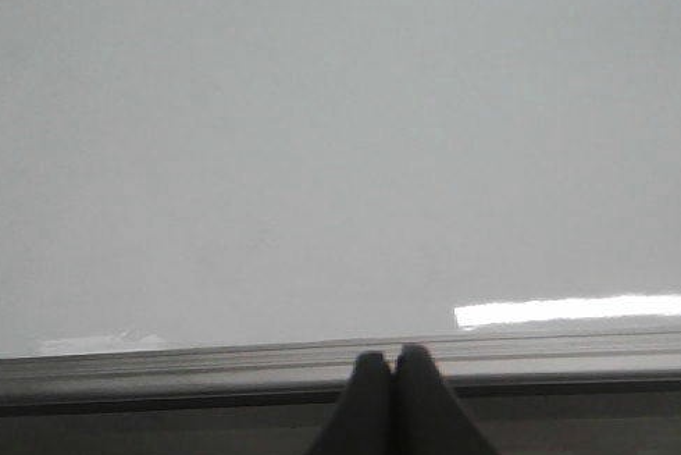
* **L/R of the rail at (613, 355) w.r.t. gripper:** Right.
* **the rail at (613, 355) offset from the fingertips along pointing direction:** 14.3 cm.
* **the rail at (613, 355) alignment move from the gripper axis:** Right by 9.1 cm, down by 8.3 cm.
